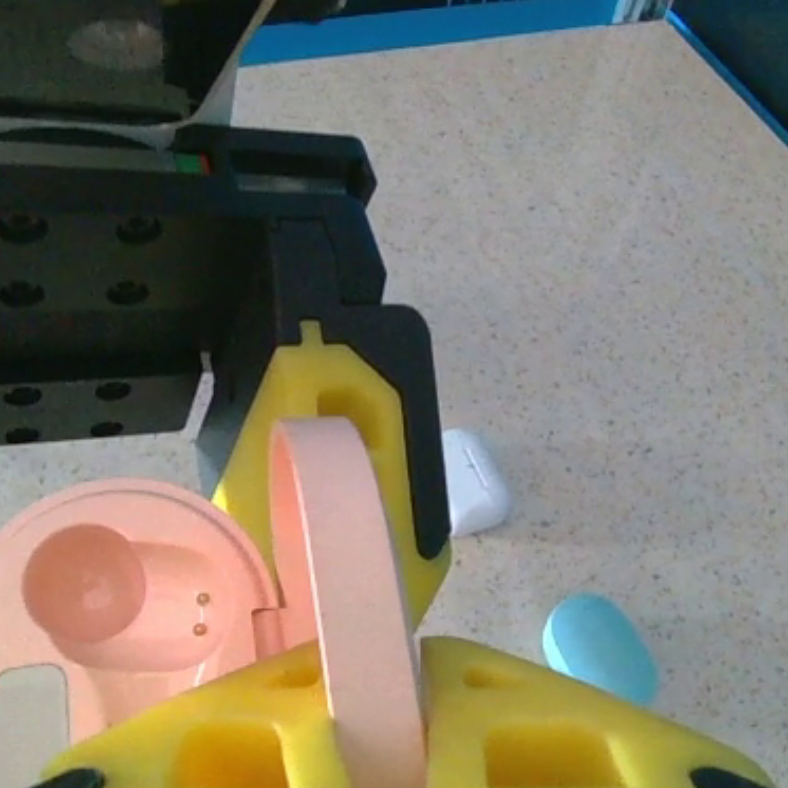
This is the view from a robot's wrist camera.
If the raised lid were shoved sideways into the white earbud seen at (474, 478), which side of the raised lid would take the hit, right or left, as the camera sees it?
right
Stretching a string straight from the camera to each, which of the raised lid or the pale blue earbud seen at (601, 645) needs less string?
the raised lid
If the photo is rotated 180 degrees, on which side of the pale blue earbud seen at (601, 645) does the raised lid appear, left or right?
right
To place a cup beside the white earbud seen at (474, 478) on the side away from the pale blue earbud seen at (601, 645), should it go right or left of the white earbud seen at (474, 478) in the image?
left
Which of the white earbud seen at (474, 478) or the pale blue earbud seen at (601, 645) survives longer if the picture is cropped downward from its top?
the pale blue earbud
